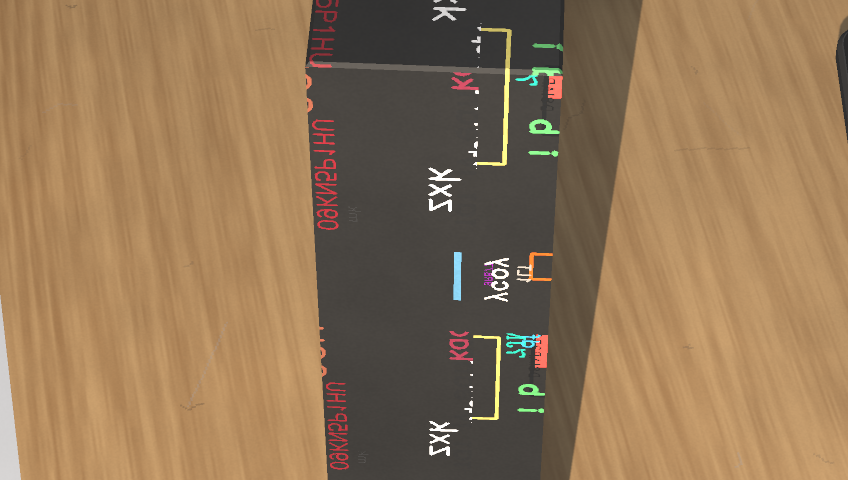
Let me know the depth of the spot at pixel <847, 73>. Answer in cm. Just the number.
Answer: 91
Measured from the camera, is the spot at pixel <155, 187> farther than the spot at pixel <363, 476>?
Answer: Yes.
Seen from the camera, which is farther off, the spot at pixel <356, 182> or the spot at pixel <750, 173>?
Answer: spot at pixel <750, 173>
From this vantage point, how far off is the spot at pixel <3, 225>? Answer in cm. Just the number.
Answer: 87
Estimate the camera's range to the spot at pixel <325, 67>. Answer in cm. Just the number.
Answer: 52
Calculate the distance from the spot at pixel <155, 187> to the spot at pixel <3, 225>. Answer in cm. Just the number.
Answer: 5
